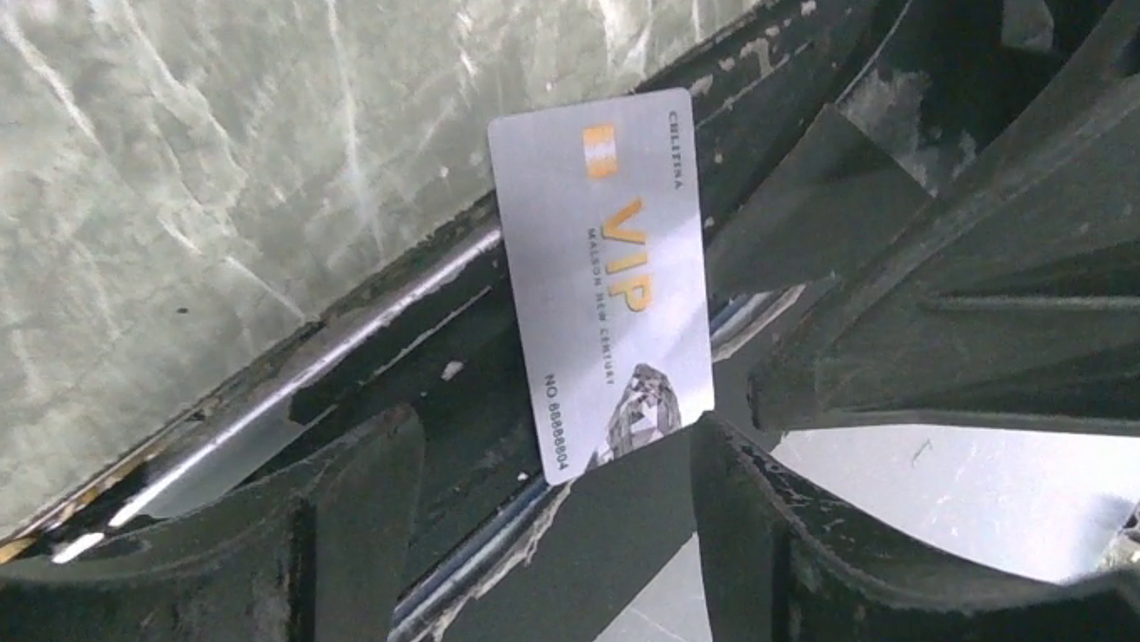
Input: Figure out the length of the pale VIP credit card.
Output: Somewhere around 8.6 centimeters.
